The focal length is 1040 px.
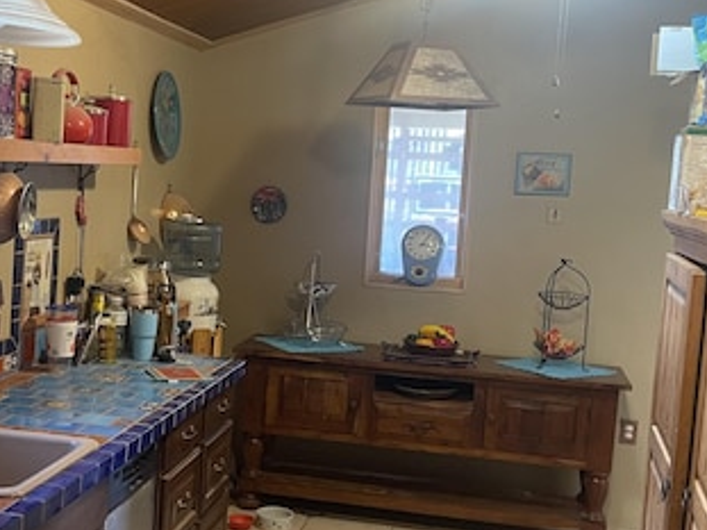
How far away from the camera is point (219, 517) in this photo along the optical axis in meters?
3.75

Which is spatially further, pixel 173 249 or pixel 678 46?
pixel 173 249

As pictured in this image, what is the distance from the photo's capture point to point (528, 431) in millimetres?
4680

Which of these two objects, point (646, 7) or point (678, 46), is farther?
point (646, 7)

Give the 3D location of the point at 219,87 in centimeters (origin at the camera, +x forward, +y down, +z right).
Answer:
(525, -90, -68)

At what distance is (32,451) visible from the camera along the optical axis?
2.57 m

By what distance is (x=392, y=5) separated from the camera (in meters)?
5.11

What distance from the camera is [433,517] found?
4.88 m

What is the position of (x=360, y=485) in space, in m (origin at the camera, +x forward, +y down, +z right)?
(4.84, 1.03, 0.03)

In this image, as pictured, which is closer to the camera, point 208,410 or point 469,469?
point 208,410

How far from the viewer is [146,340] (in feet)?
12.4

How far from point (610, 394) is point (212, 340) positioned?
173 cm

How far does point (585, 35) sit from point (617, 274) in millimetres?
1116

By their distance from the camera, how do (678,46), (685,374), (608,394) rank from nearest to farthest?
(685,374) → (678,46) → (608,394)

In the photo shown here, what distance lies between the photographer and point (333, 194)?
5.20 metres

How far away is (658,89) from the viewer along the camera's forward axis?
4934 mm

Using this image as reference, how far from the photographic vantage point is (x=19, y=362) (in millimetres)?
3353

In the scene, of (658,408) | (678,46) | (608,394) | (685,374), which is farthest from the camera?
(608,394)

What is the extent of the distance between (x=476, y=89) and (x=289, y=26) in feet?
4.37

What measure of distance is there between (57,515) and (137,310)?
5.63 ft

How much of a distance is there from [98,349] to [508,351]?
7.18ft

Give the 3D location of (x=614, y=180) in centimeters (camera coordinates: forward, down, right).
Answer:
(499, -39, 120)

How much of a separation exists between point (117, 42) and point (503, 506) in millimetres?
2638
